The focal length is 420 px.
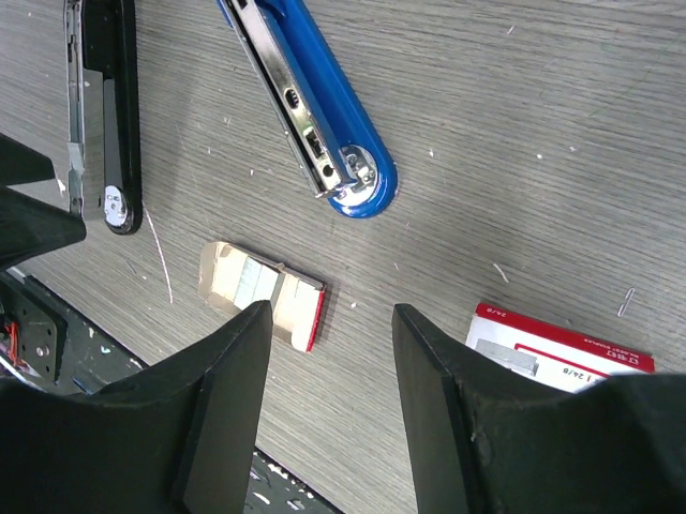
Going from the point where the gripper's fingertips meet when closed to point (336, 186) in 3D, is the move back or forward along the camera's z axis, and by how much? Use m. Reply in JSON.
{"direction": "forward", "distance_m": 0.034}

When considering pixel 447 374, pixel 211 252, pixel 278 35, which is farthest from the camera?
pixel 211 252

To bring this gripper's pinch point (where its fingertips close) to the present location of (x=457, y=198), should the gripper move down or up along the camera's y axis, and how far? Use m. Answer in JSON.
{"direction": "up", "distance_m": 0.046}

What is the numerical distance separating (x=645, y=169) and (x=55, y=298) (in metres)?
0.431

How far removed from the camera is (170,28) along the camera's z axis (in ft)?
0.821

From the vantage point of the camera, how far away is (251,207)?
0.246 metres

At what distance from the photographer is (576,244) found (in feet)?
0.553

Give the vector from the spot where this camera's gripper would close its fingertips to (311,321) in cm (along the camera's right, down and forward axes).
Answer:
(-1.2, 1.4, 7.8)

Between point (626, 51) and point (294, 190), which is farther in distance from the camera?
point (294, 190)

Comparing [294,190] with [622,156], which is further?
[294,190]

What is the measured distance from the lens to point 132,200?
284 millimetres

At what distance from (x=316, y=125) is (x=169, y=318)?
189 mm

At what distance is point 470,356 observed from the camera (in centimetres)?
9.4

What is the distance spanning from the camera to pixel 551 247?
0.568 feet

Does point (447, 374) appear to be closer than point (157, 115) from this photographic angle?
Yes

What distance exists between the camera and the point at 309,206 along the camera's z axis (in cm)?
22.7

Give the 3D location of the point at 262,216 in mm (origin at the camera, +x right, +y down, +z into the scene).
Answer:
(-43, -26, 243)

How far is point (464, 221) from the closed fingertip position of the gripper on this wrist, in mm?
79

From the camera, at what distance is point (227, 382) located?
91mm

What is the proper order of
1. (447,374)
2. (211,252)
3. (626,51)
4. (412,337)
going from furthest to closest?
(211,252), (626,51), (412,337), (447,374)

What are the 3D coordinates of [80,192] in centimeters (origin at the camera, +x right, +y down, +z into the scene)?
(-17.2, -4.7, 28.0)

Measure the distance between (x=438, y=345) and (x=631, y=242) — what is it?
4.31 inches

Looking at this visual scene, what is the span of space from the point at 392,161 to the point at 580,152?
3.05 inches

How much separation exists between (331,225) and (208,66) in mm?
120

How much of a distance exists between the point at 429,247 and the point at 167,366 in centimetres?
13.8

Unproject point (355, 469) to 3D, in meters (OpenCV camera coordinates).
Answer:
(0.011, 0.121, 0.244)

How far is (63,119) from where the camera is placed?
318 millimetres
